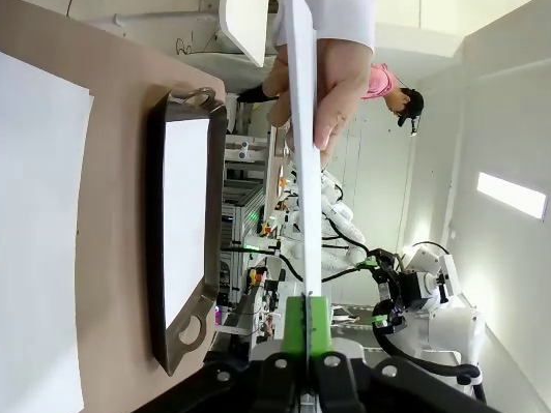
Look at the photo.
**Using depth, how far is point [421, 63] from point [523, 160]? Answer in a sentence.**
The real-world distance between point [421, 63] and point [523, 160] is approximately 1.82 meters.

**depth of point [421, 63]
Tell me briefly.**
The z-distance from the camera to point [421, 63] is 3.56 meters.

**quick q: point [227, 305] under 5.3 meters from the cam? (yes/no)**
Yes

**What distance separates point [515, 203] from the camera? Tell me briefly.**
By my estimate, point [515, 203] is 2.29 meters from the camera.

**distance from camera to point [542, 275]? Tell me briefly.**
The depth of point [542, 275] is 1.90 meters.

**I want the one farther from the camera, point [3, 22] or point [466, 106]. Answer in a sentence.**
Between point [3, 22] and point [466, 106], the greater distance from the camera belongs to point [466, 106].

**In the actual world, point [3, 22] is how far from point [542, 275]? Tell me briefly.**
Between point [3, 22] and point [542, 275], the distance is 2.59 meters.

